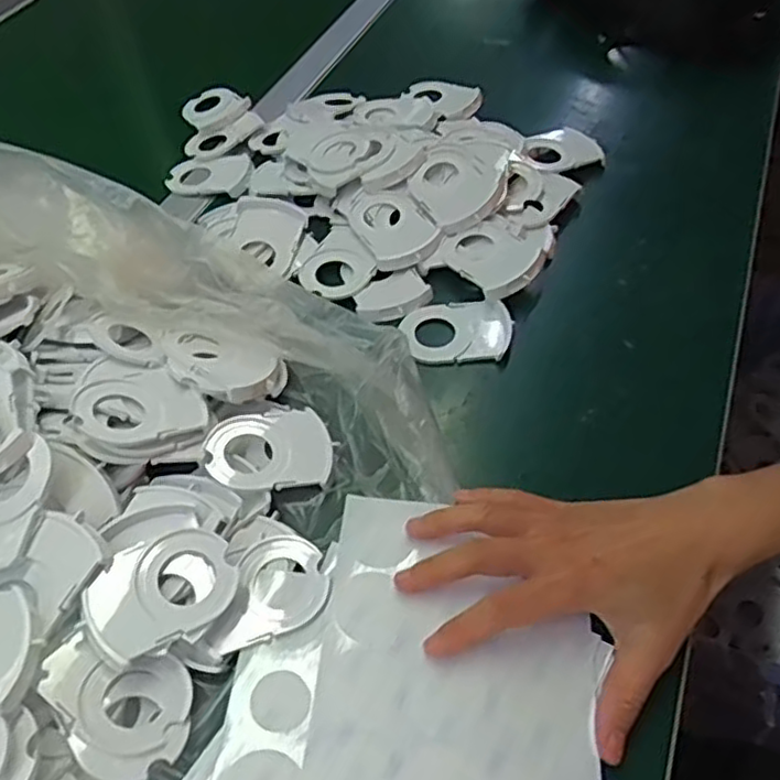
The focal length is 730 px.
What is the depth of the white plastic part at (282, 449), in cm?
45.4
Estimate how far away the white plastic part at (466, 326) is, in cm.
53.2
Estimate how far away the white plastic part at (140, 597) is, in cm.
38.5
